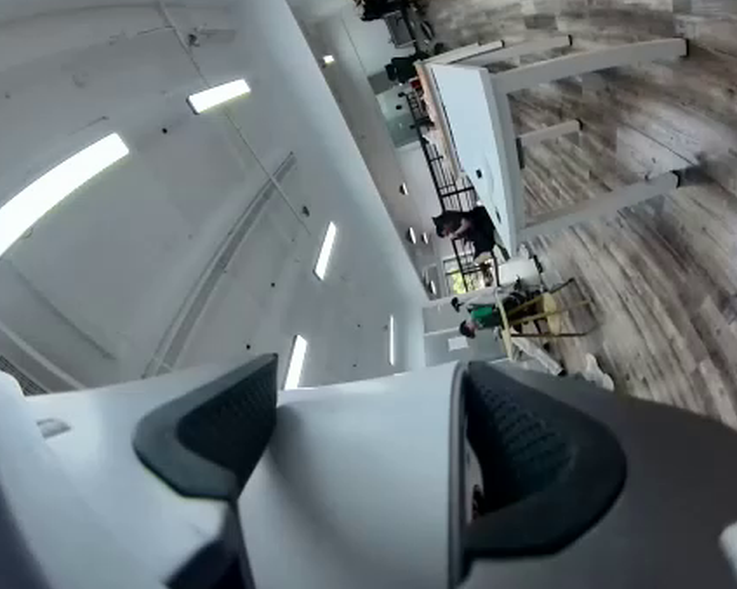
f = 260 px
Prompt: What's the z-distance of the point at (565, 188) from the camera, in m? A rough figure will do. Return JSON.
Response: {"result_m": 1.48}

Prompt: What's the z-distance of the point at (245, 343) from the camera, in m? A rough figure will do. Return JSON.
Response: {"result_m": 3.05}

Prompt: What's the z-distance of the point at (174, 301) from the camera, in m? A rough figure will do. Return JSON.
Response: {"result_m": 2.11}

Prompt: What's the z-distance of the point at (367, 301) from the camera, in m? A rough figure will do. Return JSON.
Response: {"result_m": 6.75}

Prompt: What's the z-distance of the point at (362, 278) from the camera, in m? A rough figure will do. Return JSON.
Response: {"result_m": 6.57}

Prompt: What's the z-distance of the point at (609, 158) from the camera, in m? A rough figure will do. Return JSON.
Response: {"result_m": 0.89}

